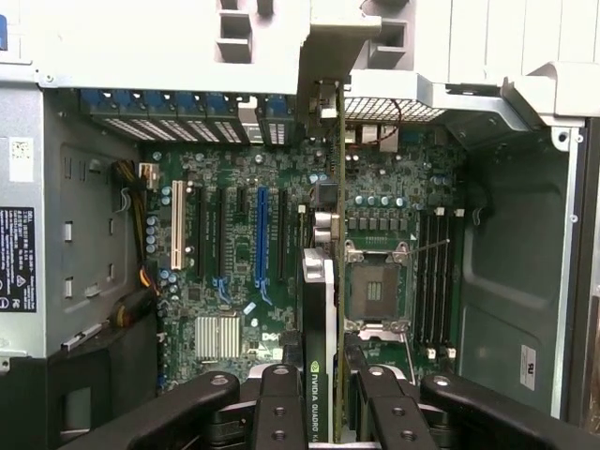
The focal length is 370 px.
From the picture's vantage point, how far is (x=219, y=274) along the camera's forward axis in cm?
37.0

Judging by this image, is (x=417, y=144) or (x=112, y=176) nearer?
(x=112, y=176)

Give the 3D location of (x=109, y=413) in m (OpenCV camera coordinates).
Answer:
(-0.136, 0.132, 0.262)

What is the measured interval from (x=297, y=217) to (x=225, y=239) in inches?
2.98

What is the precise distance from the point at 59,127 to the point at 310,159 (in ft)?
0.71

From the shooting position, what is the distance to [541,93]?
229mm

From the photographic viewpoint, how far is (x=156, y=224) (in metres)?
0.37

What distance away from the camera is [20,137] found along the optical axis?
217mm

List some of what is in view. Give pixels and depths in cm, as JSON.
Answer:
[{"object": "CPU socket", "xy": [375, 291], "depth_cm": 37.9}, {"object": "gpu", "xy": [317, 318], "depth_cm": 12.9}]

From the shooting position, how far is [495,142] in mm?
283

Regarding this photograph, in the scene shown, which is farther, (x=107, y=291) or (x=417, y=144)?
(x=417, y=144)

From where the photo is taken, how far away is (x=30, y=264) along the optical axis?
8.73 inches

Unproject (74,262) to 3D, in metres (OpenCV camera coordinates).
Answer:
(-0.157, 0.023, 0.256)

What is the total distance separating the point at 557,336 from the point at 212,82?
0.27 metres

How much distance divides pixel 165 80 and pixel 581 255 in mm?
279

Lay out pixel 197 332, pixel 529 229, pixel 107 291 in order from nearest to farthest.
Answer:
pixel 529 229, pixel 107 291, pixel 197 332

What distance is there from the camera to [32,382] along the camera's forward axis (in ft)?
0.74

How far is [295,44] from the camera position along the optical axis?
38.1 cm
